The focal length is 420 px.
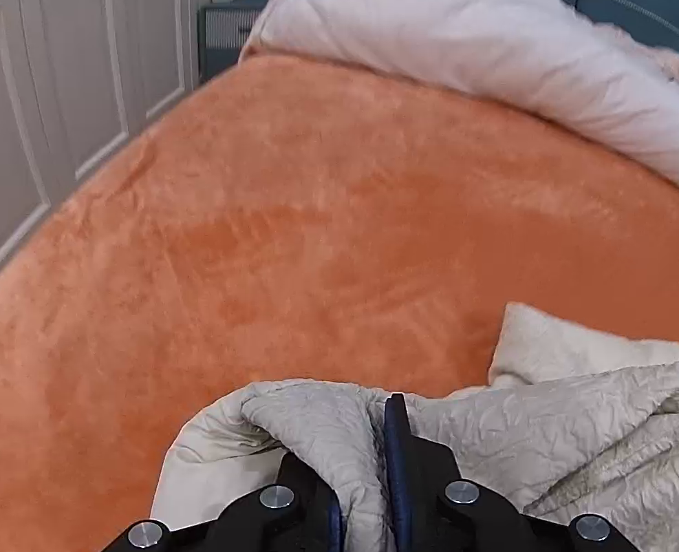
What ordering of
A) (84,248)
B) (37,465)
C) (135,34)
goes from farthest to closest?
(135,34), (84,248), (37,465)

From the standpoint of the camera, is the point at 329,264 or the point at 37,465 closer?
the point at 37,465

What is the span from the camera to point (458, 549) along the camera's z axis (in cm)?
6.3

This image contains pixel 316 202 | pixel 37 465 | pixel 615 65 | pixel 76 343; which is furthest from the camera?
pixel 615 65

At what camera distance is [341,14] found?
73.0 centimetres

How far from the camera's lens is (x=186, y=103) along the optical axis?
24.35 inches

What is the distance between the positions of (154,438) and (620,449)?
0.267m

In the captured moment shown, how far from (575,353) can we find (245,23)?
5.332 ft

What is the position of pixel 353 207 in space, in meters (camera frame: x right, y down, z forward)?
(0.014, -0.073, 0.453)

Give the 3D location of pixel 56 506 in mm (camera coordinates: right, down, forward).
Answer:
(-188, 144, 202)

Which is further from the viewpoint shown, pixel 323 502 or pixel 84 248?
pixel 84 248

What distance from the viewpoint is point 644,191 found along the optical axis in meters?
0.605

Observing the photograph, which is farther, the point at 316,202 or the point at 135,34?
the point at 135,34

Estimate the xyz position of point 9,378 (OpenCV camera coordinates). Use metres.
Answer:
(-0.266, 0.075, 0.258)

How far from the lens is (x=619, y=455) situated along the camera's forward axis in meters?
0.134

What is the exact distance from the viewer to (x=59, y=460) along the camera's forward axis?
22.5 cm

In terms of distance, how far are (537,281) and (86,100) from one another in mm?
1245

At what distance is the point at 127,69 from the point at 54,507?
136.0cm

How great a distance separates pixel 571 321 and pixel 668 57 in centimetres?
128.5

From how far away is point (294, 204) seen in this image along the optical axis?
0.444 metres

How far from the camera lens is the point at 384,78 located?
774mm

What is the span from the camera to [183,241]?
0.387 m

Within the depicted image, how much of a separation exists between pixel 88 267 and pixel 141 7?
1.218 meters
